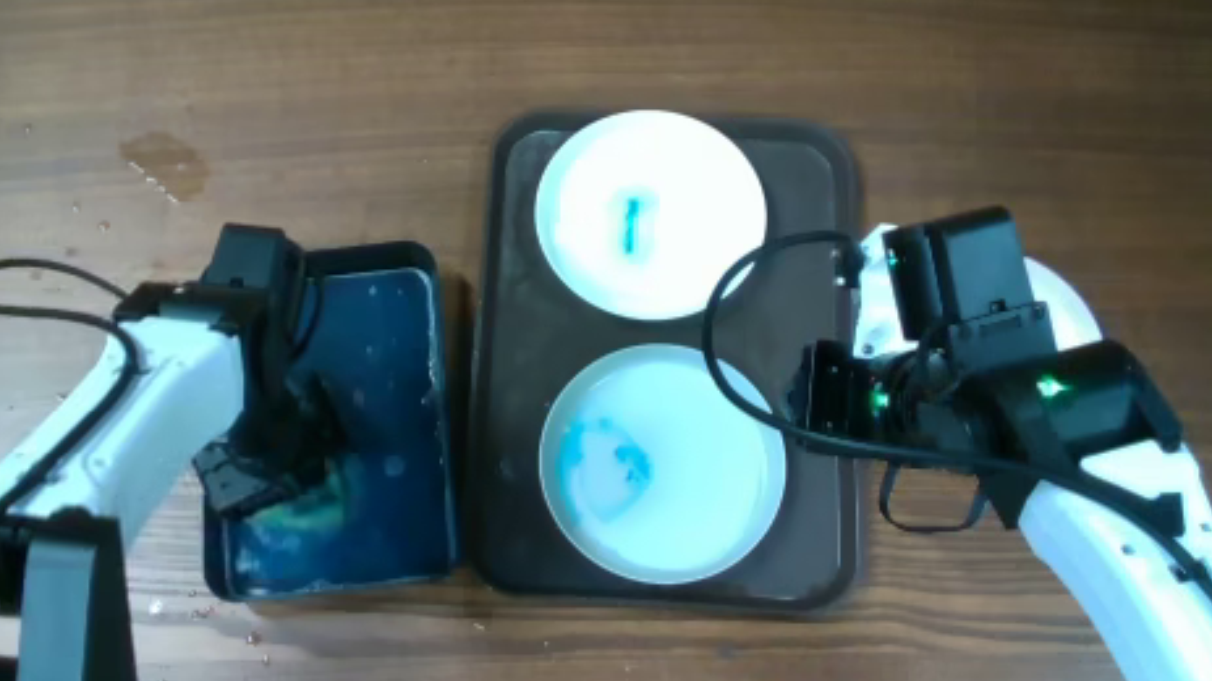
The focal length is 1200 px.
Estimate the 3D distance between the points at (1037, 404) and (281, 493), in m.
0.49
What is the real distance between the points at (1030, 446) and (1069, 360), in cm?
5.3
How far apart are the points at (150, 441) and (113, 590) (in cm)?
9.5
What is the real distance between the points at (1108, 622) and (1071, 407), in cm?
9.1
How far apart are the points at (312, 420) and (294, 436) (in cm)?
3.9
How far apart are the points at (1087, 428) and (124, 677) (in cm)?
41.3
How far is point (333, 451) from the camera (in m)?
0.80
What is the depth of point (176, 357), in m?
0.59
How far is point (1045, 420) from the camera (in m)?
0.51
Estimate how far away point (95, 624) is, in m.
0.44
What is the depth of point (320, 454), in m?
0.80
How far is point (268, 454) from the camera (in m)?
0.76
